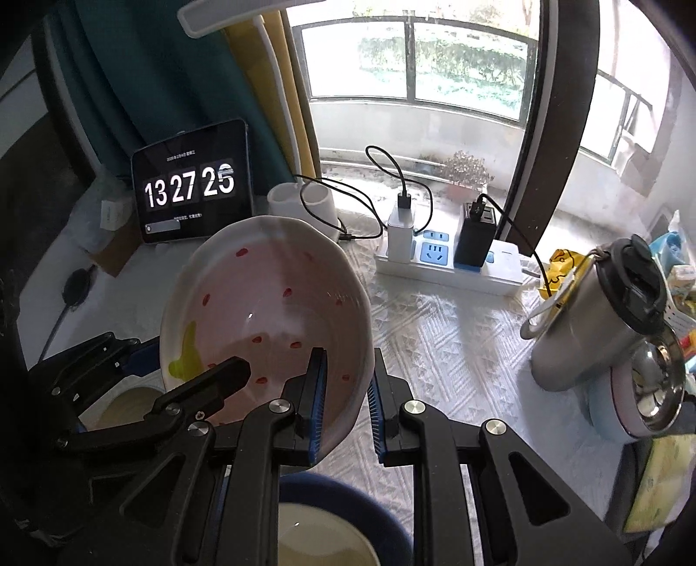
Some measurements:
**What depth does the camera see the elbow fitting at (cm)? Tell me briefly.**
I'd need a view that shows the elbow fitting, and this one doesn't.

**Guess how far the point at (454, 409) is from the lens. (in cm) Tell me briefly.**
The point at (454, 409) sits about 22.5 cm away.

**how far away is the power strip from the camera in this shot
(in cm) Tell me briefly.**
The camera is 29.6 cm from the power strip.

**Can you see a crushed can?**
No

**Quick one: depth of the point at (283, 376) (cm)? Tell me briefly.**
About 15.1 cm from the camera.

